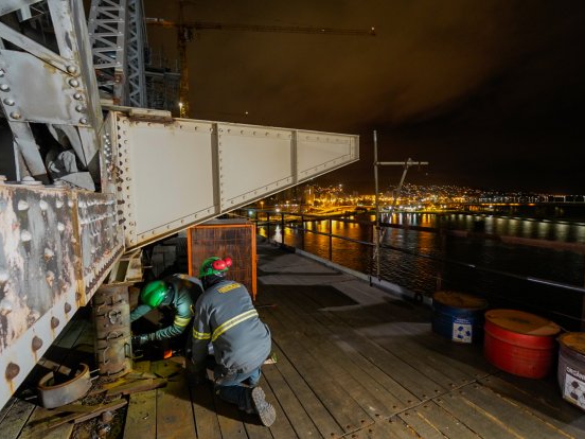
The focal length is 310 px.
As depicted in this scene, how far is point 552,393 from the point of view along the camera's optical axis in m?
2.90

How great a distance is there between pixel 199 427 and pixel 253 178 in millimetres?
2688

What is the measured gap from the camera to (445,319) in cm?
405

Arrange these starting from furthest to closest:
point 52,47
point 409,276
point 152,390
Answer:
point 409,276, point 152,390, point 52,47

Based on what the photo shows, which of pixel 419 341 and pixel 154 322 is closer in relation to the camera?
pixel 419 341

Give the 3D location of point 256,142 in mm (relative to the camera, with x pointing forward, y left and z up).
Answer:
(3984, 446, 986)

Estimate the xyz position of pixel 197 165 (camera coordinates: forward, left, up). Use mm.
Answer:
(3645, 1096, 623)

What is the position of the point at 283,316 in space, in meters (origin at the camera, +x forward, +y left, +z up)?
(5.19, 0.14, -1.63)

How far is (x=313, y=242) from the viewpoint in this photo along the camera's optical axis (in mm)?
46590

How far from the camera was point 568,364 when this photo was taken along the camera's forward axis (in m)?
2.76

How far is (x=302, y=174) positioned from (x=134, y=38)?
6.78 metres

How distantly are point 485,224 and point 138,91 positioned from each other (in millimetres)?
86852

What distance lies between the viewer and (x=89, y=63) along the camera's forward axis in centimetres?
224

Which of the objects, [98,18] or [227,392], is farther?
[98,18]

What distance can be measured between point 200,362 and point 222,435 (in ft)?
2.31

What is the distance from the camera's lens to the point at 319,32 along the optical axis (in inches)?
2417

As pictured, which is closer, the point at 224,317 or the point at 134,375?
the point at 224,317

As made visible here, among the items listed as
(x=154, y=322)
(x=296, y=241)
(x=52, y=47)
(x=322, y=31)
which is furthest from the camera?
(x=322, y=31)

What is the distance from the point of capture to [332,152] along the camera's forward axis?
4.60 meters

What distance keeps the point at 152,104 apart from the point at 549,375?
26785mm

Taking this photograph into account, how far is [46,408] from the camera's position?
314 centimetres

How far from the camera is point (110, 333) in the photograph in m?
3.34

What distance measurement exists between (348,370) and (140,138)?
3408 mm
